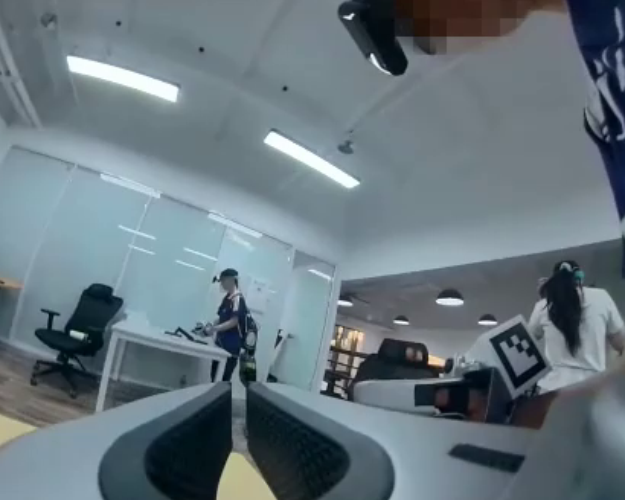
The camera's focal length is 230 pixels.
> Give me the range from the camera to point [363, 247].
4.308 m
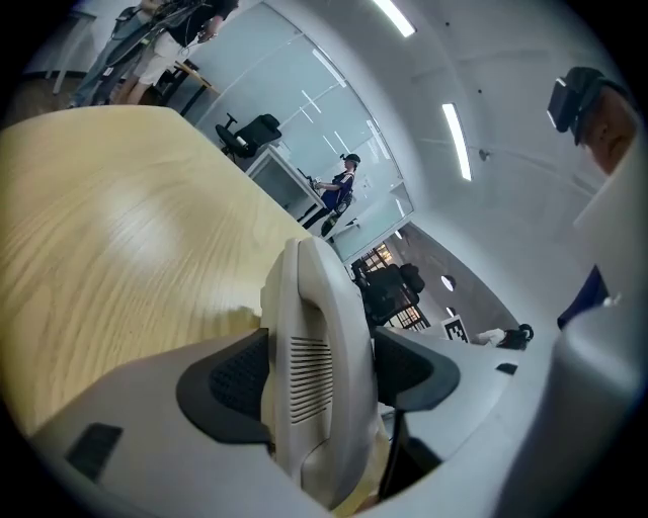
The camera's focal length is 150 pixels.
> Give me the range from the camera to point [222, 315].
0.131 m
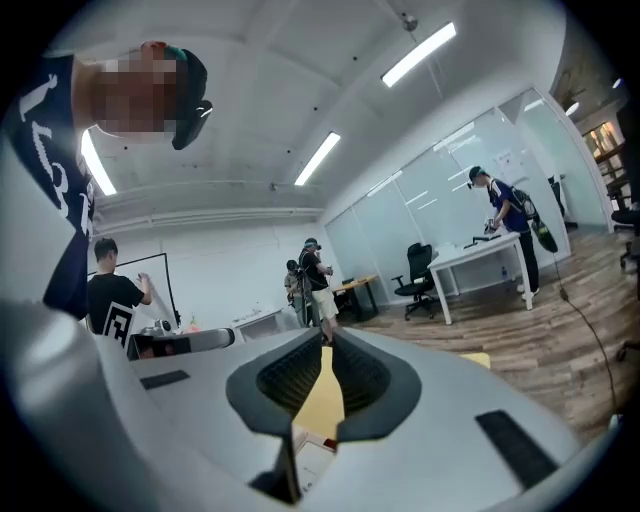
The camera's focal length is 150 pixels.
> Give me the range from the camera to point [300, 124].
2.401 m
